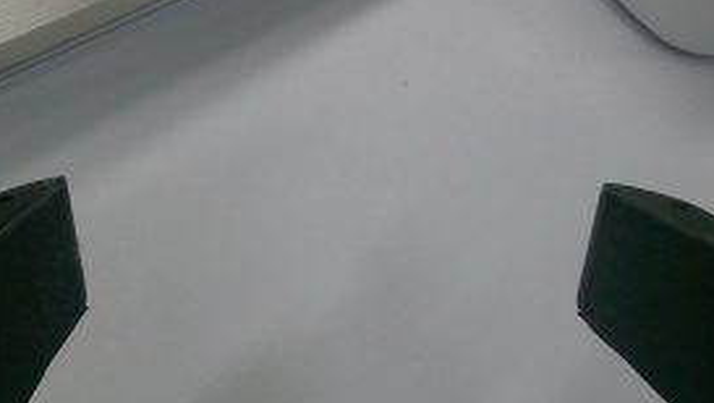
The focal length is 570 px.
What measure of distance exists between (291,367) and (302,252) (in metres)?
0.04

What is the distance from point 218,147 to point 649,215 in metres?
0.14

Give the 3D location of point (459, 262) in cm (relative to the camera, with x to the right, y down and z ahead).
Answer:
(3.0, 1.9, 17.6)

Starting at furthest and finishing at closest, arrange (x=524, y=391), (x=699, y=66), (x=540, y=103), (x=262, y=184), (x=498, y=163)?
(x=699, y=66) > (x=540, y=103) > (x=498, y=163) > (x=262, y=184) > (x=524, y=391)

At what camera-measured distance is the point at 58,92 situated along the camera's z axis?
19.4 cm

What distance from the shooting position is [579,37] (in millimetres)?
254

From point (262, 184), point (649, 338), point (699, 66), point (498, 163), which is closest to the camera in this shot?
point (649, 338)

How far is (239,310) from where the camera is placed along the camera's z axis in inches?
6.11

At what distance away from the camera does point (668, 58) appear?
25.3cm

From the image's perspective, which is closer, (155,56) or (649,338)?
(649,338)

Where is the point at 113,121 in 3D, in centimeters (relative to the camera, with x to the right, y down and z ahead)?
(-8.5, -2.8, 19.0)

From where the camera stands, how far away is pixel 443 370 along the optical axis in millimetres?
154

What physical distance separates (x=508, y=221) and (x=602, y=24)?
0.12 m

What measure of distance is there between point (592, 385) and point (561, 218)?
55mm

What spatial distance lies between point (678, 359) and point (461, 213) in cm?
10.6

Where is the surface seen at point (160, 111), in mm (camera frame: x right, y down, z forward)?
(-70, -32, 196)

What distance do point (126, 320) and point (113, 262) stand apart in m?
0.02

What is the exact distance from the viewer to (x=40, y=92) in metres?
0.19

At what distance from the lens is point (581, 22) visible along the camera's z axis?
0.26 meters

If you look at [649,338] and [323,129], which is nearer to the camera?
[649,338]

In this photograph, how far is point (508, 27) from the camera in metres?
0.25

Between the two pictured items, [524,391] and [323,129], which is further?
[323,129]

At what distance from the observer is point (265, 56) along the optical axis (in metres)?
0.22
